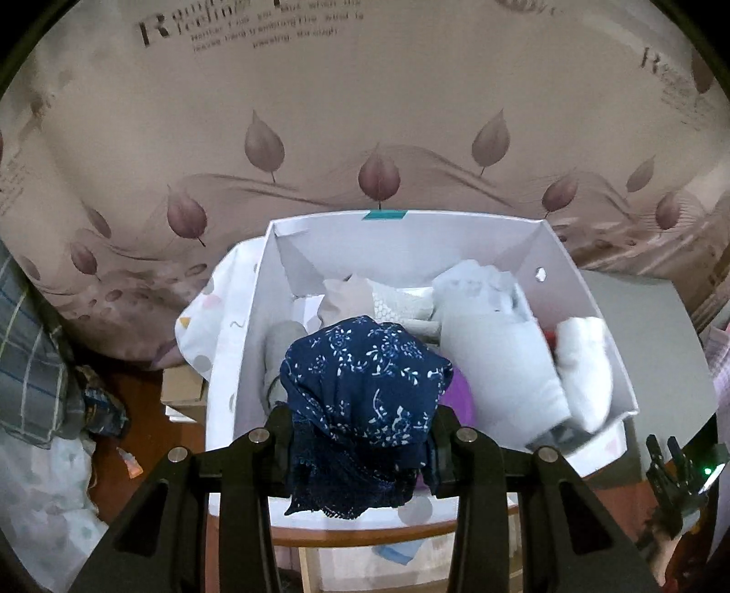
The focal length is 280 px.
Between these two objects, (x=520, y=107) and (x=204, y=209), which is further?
(x=204, y=209)

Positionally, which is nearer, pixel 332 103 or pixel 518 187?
pixel 332 103

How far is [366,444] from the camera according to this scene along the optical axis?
7.9cm

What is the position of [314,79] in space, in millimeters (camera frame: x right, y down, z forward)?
(-53, -249, 224)

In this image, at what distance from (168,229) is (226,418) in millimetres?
299

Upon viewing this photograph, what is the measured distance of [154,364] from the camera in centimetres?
53.7

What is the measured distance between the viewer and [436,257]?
0.971ft

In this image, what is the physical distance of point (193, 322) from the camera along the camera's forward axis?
403 mm

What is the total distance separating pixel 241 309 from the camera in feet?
1.046

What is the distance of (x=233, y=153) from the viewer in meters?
0.295

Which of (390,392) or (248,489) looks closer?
(248,489)

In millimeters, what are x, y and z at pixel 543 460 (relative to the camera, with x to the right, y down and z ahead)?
(52, 44, 61)

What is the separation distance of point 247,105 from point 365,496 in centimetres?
36.4

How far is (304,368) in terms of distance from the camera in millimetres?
90

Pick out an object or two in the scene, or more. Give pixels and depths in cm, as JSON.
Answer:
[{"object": "navy floral underwear", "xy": [365, 388], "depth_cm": 8.2}, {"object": "white box", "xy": [256, 319], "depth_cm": 19.5}, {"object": "purple fabric", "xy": [456, 397], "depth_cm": 19.0}]

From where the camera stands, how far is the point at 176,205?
322 millimetres

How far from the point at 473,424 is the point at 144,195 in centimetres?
47.4

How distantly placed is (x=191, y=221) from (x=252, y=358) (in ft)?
1.001
